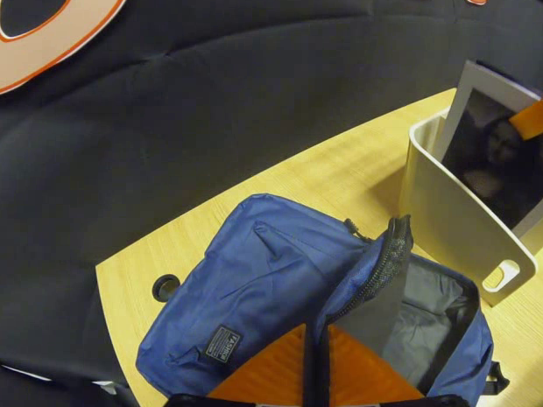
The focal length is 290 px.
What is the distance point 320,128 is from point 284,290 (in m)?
0.346

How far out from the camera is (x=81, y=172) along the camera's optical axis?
308 millimetres

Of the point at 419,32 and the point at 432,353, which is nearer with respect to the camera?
the point at 432,353

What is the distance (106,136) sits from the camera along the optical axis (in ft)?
0.972

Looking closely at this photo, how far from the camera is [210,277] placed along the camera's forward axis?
1.028 ft

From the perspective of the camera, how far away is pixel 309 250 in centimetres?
32.9

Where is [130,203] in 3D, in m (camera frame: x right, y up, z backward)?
(-0.227, 0.002, -0.408)

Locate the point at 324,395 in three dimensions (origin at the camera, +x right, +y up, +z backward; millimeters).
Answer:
(16, -75, -74)

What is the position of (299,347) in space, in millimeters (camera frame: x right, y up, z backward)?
(11, -77, -116)

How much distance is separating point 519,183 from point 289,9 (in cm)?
36.8

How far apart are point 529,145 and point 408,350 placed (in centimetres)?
29.3

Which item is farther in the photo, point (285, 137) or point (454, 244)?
point (285, 137)

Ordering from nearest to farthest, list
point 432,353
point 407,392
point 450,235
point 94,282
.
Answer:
point 407,392
point 432,353
point 450,235
point 94,282

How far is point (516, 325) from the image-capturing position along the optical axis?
0.246 meters

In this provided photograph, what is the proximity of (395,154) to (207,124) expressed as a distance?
37.3cm

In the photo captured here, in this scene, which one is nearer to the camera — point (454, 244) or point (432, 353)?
point (432, 353)

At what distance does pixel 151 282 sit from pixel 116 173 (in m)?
0.216

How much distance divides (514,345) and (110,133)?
625 millimetres

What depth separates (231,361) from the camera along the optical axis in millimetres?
246

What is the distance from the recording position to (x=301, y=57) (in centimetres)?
35.5

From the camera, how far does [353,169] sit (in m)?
0.518

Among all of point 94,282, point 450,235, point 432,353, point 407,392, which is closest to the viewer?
point 407,392

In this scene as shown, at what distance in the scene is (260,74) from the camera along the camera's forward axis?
1.153 feet
